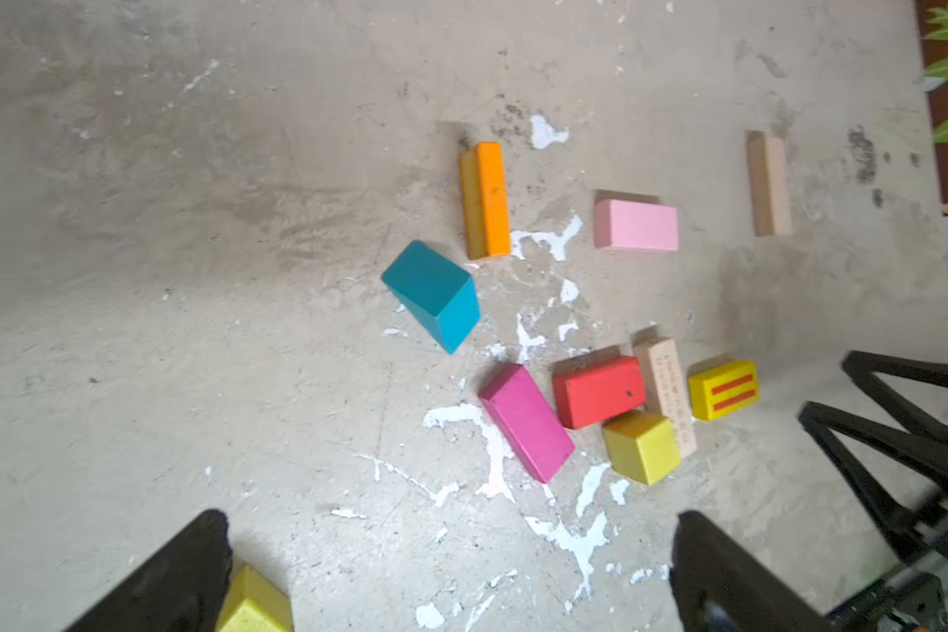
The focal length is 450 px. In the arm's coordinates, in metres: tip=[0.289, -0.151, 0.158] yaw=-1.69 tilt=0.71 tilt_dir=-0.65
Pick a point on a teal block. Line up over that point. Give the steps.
Teal block: at (424, 279)
Where the gripper would land: (328, 428)
Gap right in the image ≈ 0.044 m
Gap up in the image ≈ 0.072 m
Image right, in the arm's axes = (cos(yaw), sin(yaw)) = (cos(-1.69), sin(-1.69)) = (-0.119, -0.993)
Image up, in the arm's axes = (-sin(yaw), cos(yaw)) = (0.993, -0.119)
Move = gap right × image right + gap up × image up = 0.044 × (-0.119, -0.993) + 0.072 × (0.993, -0.119) = (0.066, -0.052) m
Goal = tip + move = (0.289, -0.151) + (0.066, -0.052) = (0.355, -0.203) m
Length of the move = √(0.066² + (-0.052)²) = 0.084 m
Lined up to begin with (within 0.02 m)? 0.084 ≥ 0.02, so no
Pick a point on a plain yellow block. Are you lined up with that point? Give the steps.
Plain yellow block: at (643, 449)
Where the gripper would land: (328, 428)
Gap right in the image ≈ 0.181 m
Gap up in the image ≈ -0.019 m
Image right, in the arm's axes = (cos(yaw), sin(yaw)) = (cos(-1.69), sin(-1.69)) = (-0.119, -0.993)
Image up, in the arm's axes = (-sin(yaw), cos(yaw)) = (0.993, -0.119)
Move = gap right × image right + gap up × image up = 0.181 × (-0.119, -0.993) + (-0.019) × (0.993, -0.119) = (-0.040, -0.177) m
Goal = tip + move = (0.289, -0.151) + (-0.040, -0.177) = (0.249, -0.328) m
Length of the move = √((-0.040)² + (-0.177)²) = 0.181 m
Lined up (within 0.02 m)? 0.181 ≥ 0.02, so no
